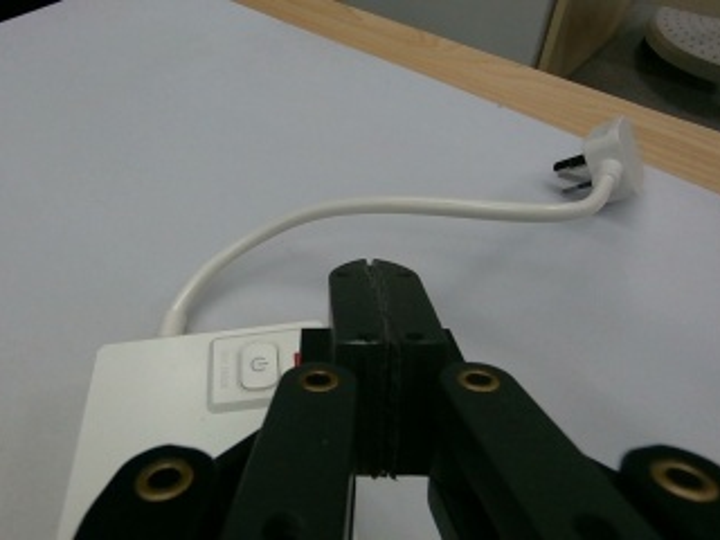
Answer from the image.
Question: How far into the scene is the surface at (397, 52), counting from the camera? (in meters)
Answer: Roughly 0.401 m

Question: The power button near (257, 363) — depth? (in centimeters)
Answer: Roughly 16.7 cm

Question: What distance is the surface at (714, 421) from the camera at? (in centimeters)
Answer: Roughly 18.3 cm

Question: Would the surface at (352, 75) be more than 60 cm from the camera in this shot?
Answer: No

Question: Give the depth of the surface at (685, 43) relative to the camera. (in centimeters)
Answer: Roughly 141.5 cm

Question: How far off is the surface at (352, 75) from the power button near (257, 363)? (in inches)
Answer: Roughly 9.7 in

